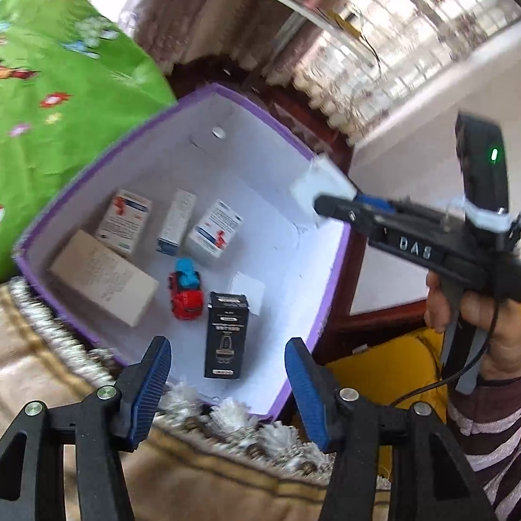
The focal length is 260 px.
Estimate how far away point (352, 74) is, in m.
1.025
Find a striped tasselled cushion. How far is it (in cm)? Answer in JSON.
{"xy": [30, 349], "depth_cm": 11.2}
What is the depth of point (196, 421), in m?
0.126
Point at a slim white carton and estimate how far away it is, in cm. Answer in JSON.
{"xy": [176, 221], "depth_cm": 29.1}
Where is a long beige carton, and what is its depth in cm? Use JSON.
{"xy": [105, 277], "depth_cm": 22.3}
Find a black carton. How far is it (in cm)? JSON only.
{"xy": [227, 334], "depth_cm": 25.2}
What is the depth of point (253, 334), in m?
0.334
